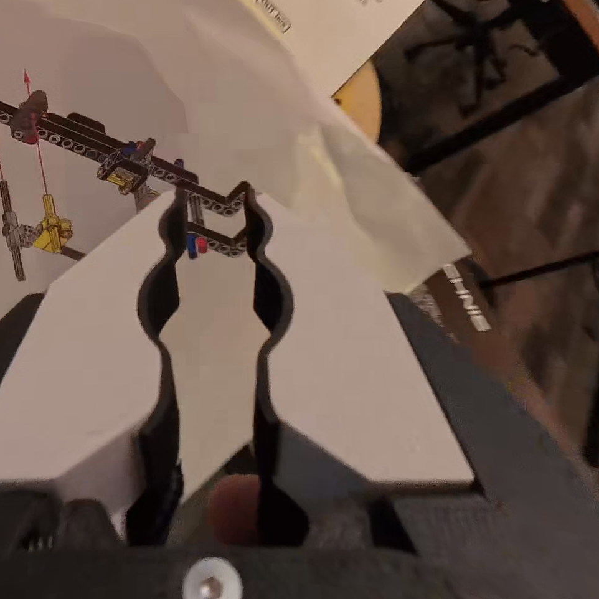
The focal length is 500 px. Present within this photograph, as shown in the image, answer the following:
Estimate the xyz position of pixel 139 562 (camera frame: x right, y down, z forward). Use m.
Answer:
(-0.017, 0.026, 0.053)

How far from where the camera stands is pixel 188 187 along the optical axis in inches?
7.45

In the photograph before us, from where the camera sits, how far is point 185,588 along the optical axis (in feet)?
0.172

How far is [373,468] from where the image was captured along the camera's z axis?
70 millimetres

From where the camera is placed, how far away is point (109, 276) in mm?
93

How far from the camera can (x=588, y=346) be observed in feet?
8.200

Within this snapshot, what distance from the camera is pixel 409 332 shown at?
0.092 meters

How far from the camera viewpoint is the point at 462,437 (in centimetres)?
7.6

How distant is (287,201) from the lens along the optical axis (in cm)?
19.7

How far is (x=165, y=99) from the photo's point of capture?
6.93 inches

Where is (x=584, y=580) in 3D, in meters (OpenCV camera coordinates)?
(0.029, 0.029, 0.064)
